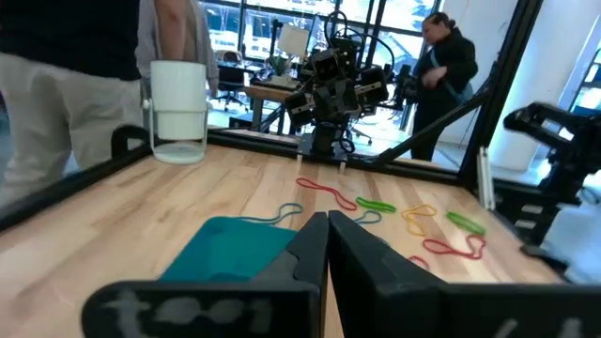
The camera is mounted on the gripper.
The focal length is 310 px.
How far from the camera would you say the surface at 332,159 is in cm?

74.9 centimeters, roughly.

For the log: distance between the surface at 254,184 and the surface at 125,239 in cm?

Best guess: 25.5 centimeters.

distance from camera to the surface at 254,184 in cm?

It's about 58.5 centimeters away.

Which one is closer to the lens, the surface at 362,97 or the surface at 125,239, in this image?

Should be the surface at 125,239.

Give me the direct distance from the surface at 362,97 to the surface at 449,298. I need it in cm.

Estimated: 56.6 centimeters.

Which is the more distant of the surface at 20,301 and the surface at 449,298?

The surface at 20,301 is deeper.

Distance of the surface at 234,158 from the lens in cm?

Its depth is about 70.3 centimeters.

